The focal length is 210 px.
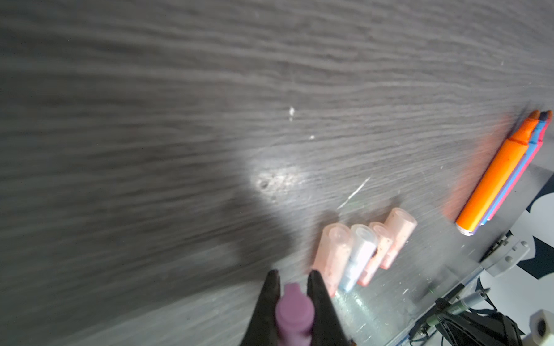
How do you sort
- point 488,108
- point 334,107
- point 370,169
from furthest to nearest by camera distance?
point 488,108 → point 370,169 → point 334,107

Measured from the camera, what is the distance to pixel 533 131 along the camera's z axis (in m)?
0.17

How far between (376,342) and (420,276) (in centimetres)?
14.2

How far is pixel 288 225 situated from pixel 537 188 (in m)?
0.68

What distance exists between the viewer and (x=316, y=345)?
0.06m

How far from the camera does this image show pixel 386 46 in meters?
0.07

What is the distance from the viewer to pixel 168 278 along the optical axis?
0.07m

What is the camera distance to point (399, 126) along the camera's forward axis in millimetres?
91

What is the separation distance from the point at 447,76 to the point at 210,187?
0.370 feet

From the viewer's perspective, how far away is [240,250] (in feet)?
0.28

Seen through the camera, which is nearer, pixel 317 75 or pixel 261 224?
pixel 317 75

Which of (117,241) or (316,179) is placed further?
(316,179)

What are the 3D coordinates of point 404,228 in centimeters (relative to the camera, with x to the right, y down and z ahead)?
(7.7, 3.1, 12.0)

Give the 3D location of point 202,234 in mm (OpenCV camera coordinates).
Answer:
(-25, 19, 72)

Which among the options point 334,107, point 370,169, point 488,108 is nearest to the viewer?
point 334,107

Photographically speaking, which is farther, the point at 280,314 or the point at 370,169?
the point at 370,169

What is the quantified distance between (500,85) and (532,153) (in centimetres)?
12.9

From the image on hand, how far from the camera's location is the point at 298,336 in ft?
0.22

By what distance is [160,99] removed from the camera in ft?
0.16

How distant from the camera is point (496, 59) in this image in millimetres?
102

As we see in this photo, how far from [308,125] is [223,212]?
0.130ft

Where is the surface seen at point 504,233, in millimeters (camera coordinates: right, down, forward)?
(584, 147, 495)

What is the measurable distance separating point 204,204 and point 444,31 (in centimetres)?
10.8
